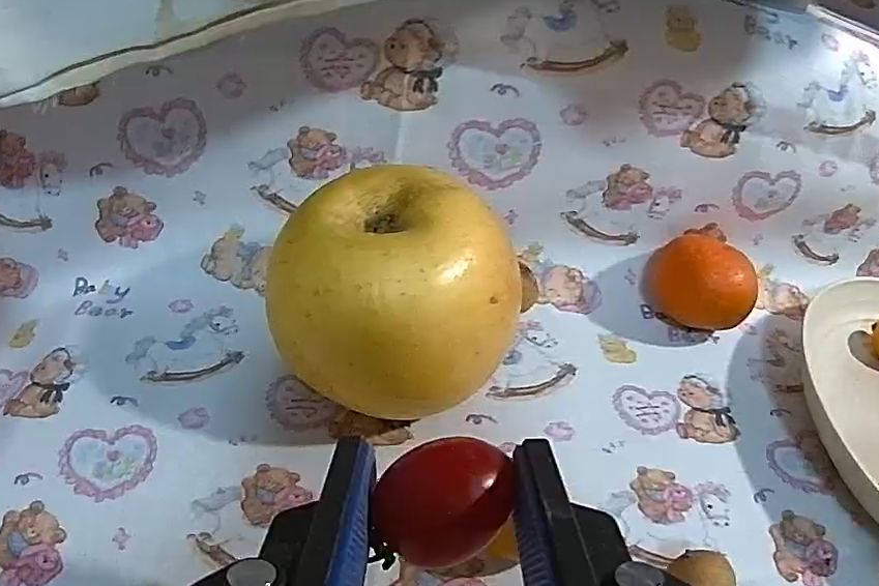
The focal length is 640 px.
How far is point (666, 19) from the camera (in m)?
0.21
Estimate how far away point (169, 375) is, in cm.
22.4
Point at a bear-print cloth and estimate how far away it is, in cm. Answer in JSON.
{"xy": [79, 415], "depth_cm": 20.3}
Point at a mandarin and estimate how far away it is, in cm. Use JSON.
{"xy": [695, 280], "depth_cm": 25.6}
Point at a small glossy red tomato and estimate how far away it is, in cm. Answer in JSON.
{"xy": [441, 499], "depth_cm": 10.7}
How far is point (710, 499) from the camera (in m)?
0.20
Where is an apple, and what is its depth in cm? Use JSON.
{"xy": [396, 270], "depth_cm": 17.9}
